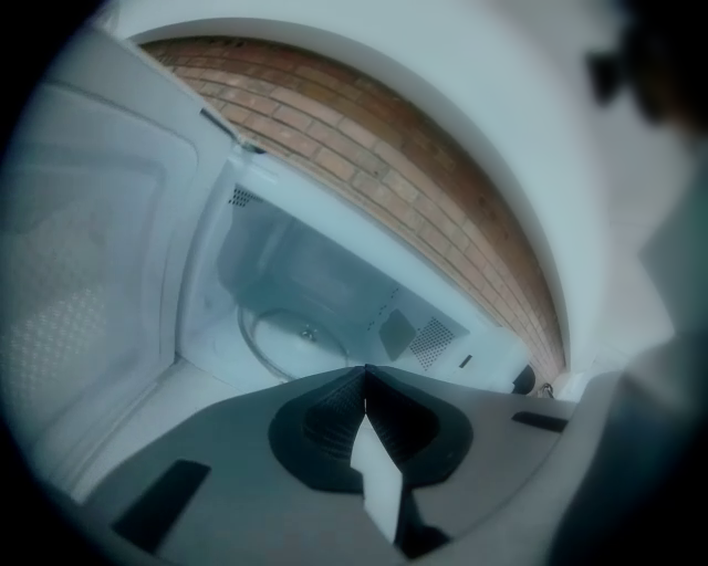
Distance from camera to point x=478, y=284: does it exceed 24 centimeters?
yes
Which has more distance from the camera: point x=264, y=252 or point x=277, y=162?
point x=264, y=252
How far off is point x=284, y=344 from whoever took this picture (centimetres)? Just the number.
24.0
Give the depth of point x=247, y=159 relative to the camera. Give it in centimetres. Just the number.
9.4
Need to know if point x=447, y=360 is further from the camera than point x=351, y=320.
no
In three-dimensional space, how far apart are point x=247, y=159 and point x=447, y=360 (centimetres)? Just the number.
29.0
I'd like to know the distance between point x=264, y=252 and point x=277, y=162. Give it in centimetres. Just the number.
26.4
